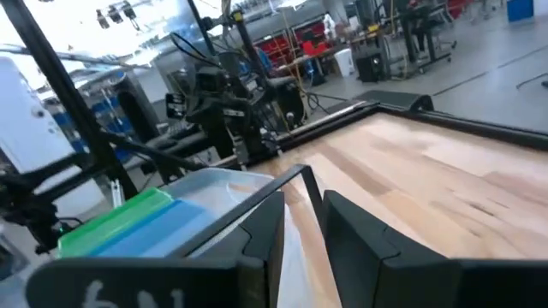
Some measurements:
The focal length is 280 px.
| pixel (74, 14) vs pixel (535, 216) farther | pixel (74, 14) |
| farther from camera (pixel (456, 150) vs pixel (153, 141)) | pixel (153, 141) |
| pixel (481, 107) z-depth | 266 cm |
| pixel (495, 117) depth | 239 cm |
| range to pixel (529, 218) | 29 cm |
